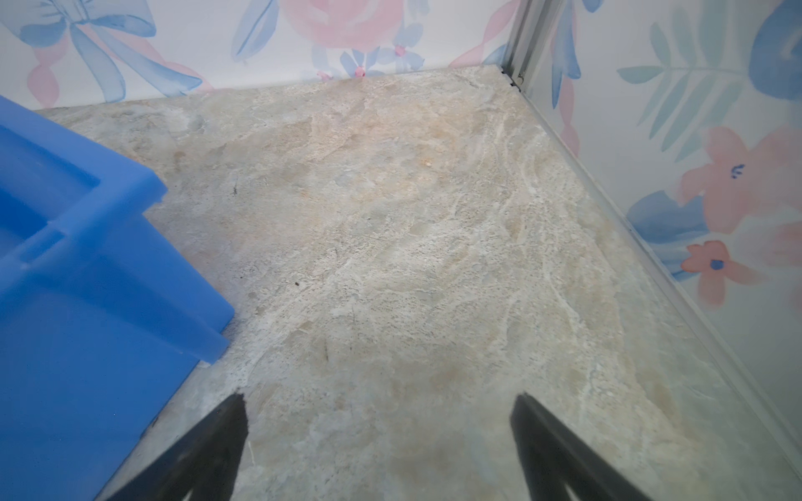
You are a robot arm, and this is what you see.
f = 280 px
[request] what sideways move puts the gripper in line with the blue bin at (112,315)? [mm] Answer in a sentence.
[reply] The lateral shift required before the jaws line up with the blue bin is 103 mm left.
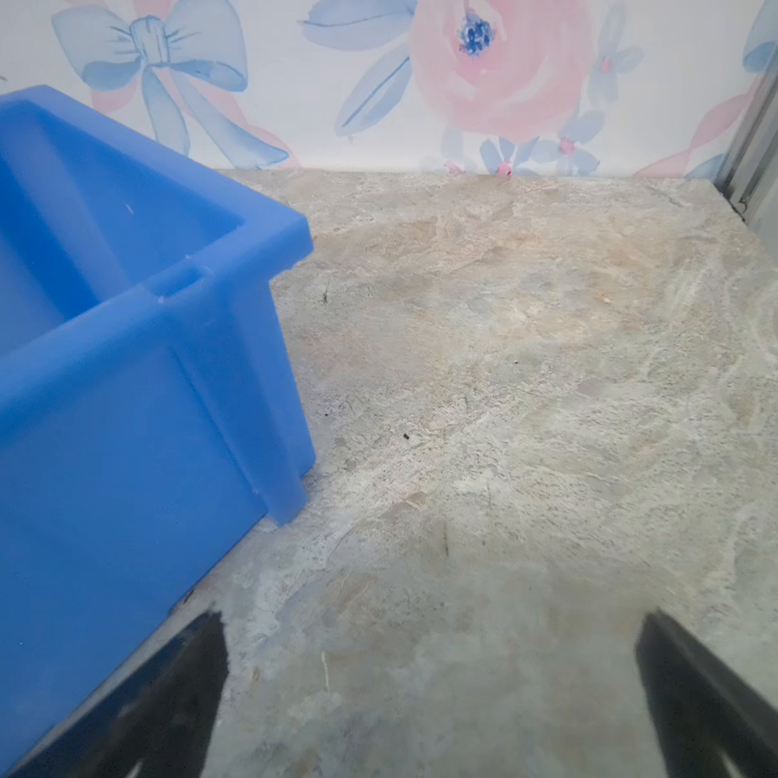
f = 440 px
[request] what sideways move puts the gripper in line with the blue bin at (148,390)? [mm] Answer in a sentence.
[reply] The lateral shift required before the jaws line up with the blue bin is 67 mm left.
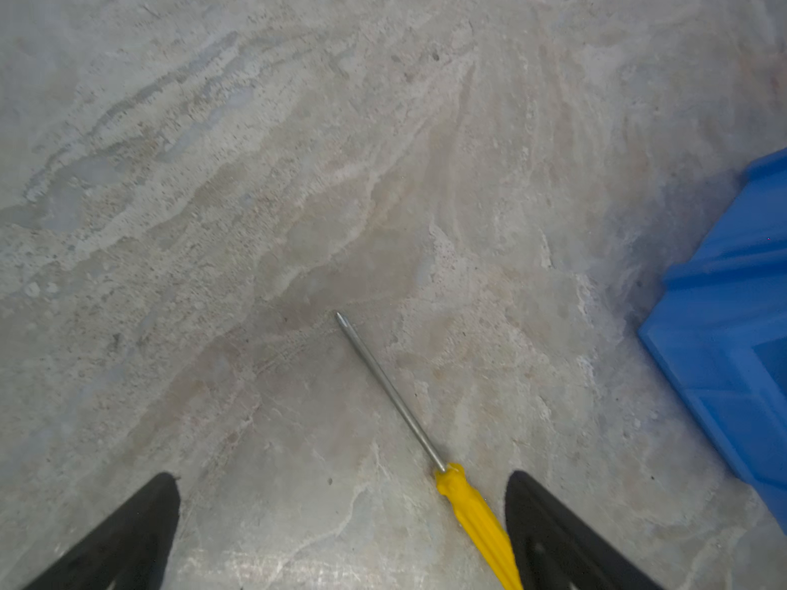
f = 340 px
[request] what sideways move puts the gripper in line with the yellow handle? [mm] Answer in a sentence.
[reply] The lateral shift required before the jaws line up with the yellow handle is 69 mm right.
